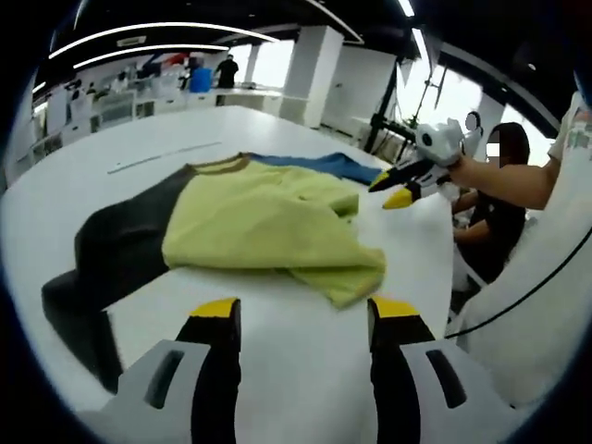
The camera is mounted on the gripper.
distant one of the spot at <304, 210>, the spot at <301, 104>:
The spot at <301, 104>
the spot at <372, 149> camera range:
84.6 cm
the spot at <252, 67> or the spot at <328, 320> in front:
The spot at <328, 320>
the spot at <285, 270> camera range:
19.5 cm
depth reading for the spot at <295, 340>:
13.9 cm
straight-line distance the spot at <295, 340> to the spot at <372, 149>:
88.7 cm
